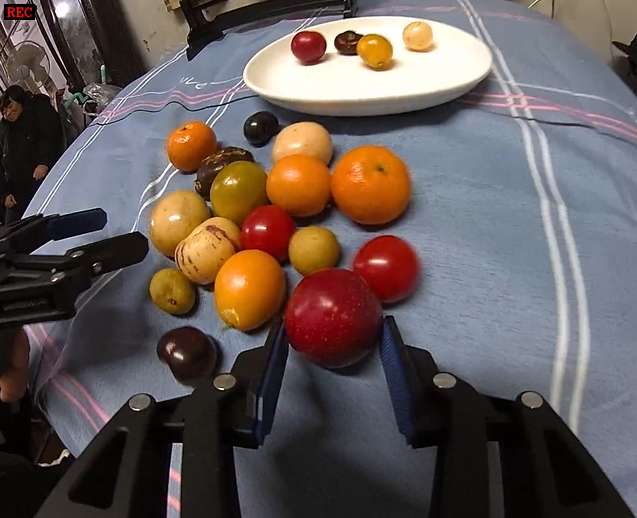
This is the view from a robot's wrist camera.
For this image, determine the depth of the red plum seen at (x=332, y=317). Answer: It's roughly 10.0 centimeters from the lens.
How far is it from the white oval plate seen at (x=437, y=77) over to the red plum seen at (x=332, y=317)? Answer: Around 26.5 centimeters.
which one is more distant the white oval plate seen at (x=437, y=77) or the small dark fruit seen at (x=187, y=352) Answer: Farther: the white oval plate
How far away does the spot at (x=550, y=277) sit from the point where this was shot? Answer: I'd say 12.3 centimeters.
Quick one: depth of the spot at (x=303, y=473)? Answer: It's about 10.8 centimeters away.
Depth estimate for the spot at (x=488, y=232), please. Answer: It's roughly 14.7 centimeters from the lens.
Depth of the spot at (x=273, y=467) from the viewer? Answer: Approximately 11.1 centimeters.
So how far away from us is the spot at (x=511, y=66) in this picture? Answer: The depth is 22.8 centimeters.
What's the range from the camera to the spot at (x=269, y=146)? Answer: Roughly 23.7 centimeters.
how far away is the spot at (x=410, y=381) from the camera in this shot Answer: Maybe 7.6 centimeters.
